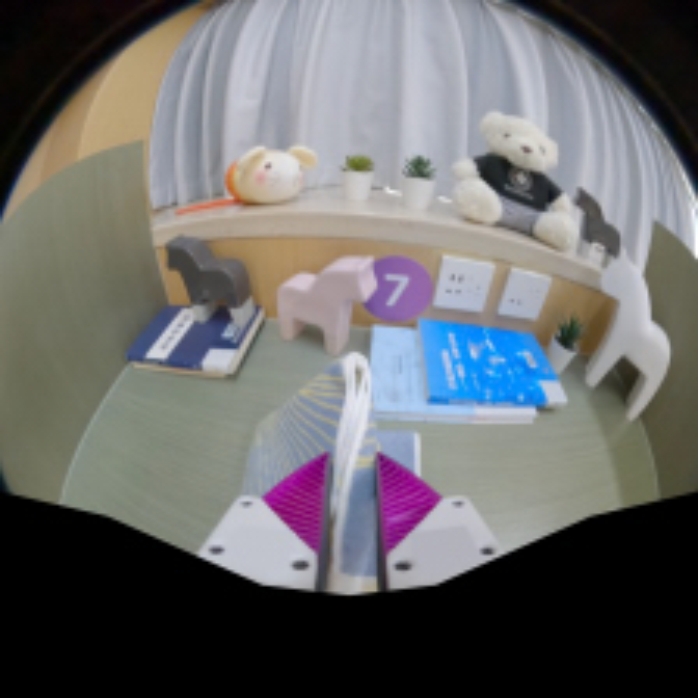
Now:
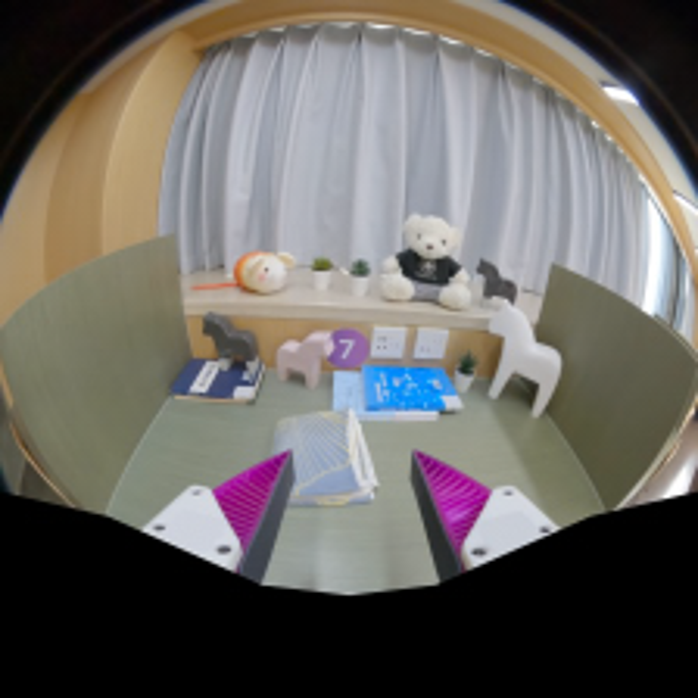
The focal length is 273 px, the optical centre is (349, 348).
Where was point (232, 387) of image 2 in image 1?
[204, 351]
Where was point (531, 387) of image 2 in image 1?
[627, 378]
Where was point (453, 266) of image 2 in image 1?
[552, 188]
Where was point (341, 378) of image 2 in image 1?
[384, 339]
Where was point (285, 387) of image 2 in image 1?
[290, 351]
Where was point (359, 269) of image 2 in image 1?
[419, 169]
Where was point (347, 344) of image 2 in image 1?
[397, 282]
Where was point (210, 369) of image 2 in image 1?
[182, 321]
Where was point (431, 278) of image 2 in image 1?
[526, 197]
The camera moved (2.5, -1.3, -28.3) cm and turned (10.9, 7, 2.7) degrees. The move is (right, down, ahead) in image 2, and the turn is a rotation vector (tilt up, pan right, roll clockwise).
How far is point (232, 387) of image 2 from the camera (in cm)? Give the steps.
Same point in image 1: (204, 351)
Lens distortion: too large to triangulate
Depth by eye ≈ 61.3 cm
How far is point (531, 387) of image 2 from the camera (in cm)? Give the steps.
Same point in image 1: (627, 378)
Lens distortion: too large to triangulate
Depth by eye ≈ 70.2 cm
